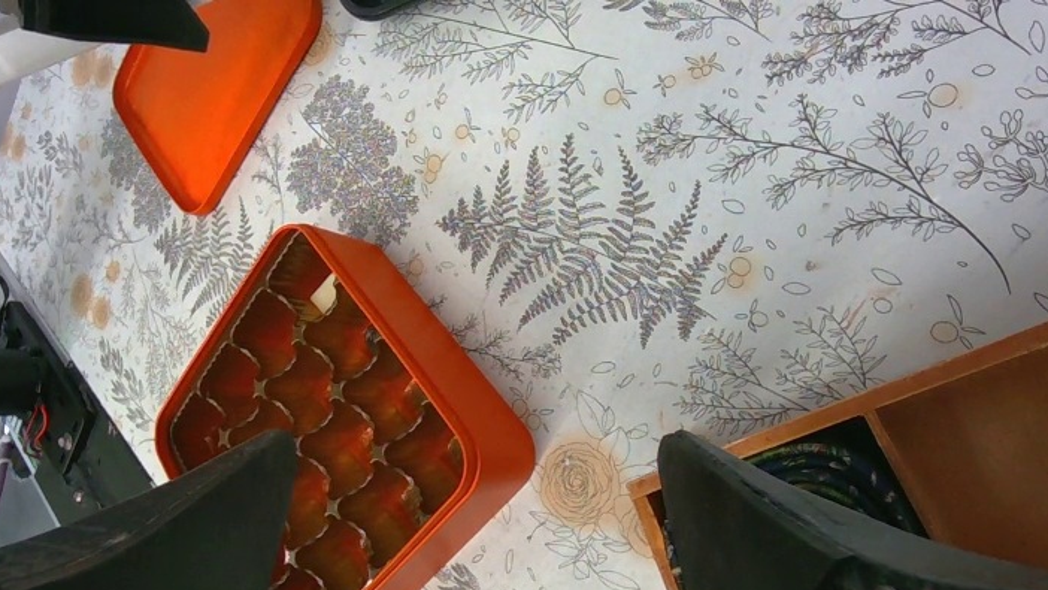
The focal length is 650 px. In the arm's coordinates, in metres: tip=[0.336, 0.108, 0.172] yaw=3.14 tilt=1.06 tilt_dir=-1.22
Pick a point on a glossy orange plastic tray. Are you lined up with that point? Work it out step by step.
Glossy orange plastic tray: at (330, 362)
Going straight down, the gripper lands at: (679, 432)
Gap right in the picture ≈ -0.179 m
Gap up in the picture ≈ 0.039 m
Picture right, in the arm's axes = (cos(yaw), sin(yaw)) = (cos(3.14), sin(3.14)) = (-1.000, 0.002)
Picture up, in the arm's axes = (-sin(yaw), cos(yaw)) = (-0.002, -1.000)
Move = gap right · picture right + gap up · picture up = -0.179 · (-1.000, 0.002) + 0.039 · (-0.002, -1.000) = (0.179, -0.039) m
Target = tip + move = (0.336, 0.108) + (0.179, -0.039) = (0.515, 0.069) m
Length of the move = √(0.179² + (-0.039)²) = 0.183 m
Lined up (within 0.02 m)? 0.183 ≥ 0.02, so no
